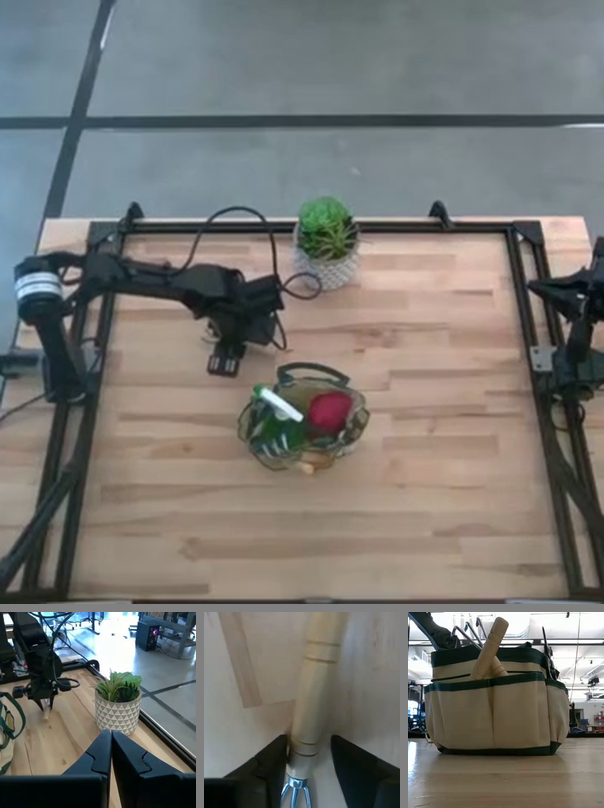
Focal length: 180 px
How distant is the wooden-handled rake at column 313, row 693 from the gripper fingertips?
A) 3.0in
B) 1.6in
C) 0.8in
B) 1.6in

